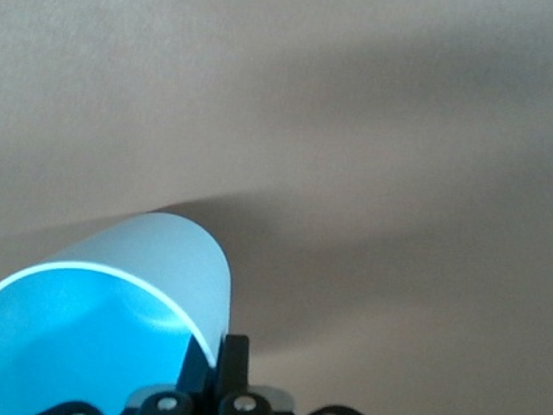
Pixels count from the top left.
What's the depth to the point at (516, 275)? Measure in metres.
Answer:
~0.238 metres
What's the distance to the point at (277, 188) from the camera position? Measure in metres.
Answer:
~0.223 metres
Straight-line distance, the point at (516, 275) to the point at (303, 208)? Measure in metres.
Answer:
~0.101 metres
Distance of the point at (544, 46) from the lens? Measure in metres.
Answer:
~0.208 metres
Distance of the point at (448, 163) from the lens? Measure in metres.
Answer:
~0.221 metres
How far does the camera sit from the point at (508, 252)? Measure in metres.
Answer:
~0.234 metres
Quick one: depth of the point at (273, 299)? Measure in metres.
Answer:
~0.239 metres
How far is the point at (273, 299) away from the point at (277, 188)? Measure in metres.
Answer:
~0.053 metres
